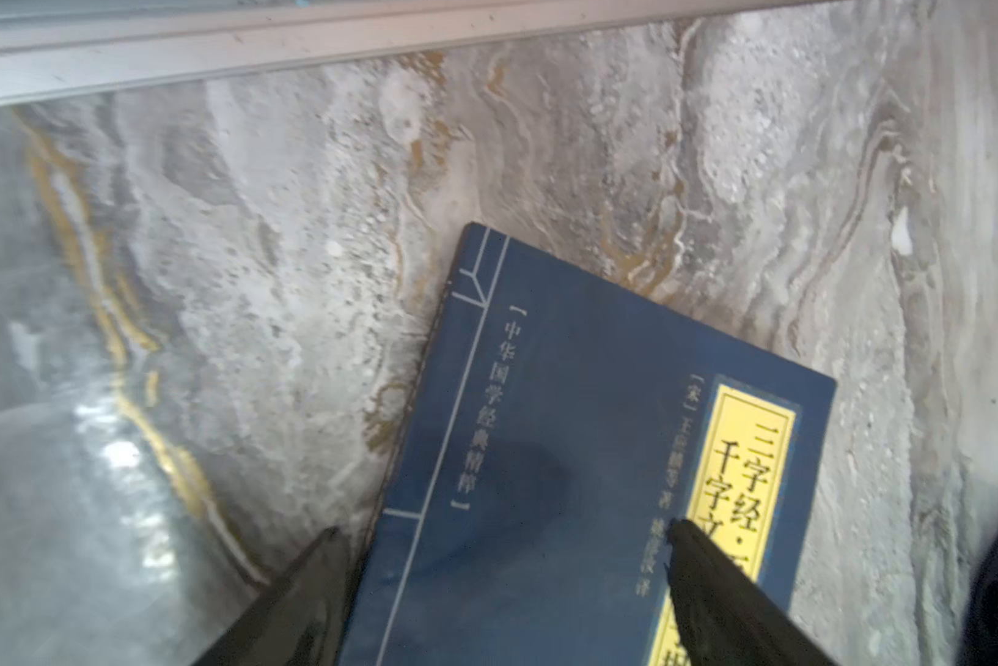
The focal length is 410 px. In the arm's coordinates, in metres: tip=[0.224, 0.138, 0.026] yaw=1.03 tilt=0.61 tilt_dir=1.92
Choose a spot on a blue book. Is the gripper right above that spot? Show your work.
Blue book: at (569, 414)
Where the gripper would land: (493, 531)
Gap right in the picture ≈ 0.021 m
Gap up in the picture ≈ 0.025 m
Picture right, in the arm's axes = (cos(yaw), sin(yaw)) = (cos(1.03), sin(1.03)) = (0.515, 0.857)
Picture up, in the arm's axes = (-sin(yaw), cos(yaw)) = (-0.857, 0.515)
Move = gap right · picture right + gap up · picture up = 0.021 · (0.515, 0.857) + 0.025 · (-0.857, 0.515) = (-0.011, 0.031) m
Goal = tip + move = (0.224, 0.138) + (-0.011, 0.031) = (0.213, 0.169) m
Length of the move = √((-0.011)² + 0.031²) = 0.033 m
Lined up (within 0.02 m)? 0.033 ≥ 0.02, so no
